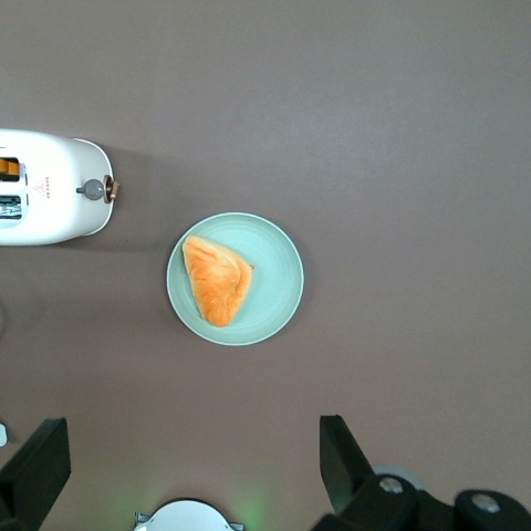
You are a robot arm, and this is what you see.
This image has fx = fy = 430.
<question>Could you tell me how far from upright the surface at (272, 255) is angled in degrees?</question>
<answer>86</answer>
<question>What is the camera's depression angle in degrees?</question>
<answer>79</answer>
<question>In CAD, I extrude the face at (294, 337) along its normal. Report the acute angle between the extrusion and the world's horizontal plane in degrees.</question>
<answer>90</answer>
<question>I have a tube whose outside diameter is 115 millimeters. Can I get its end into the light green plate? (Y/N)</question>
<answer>Y</answer>
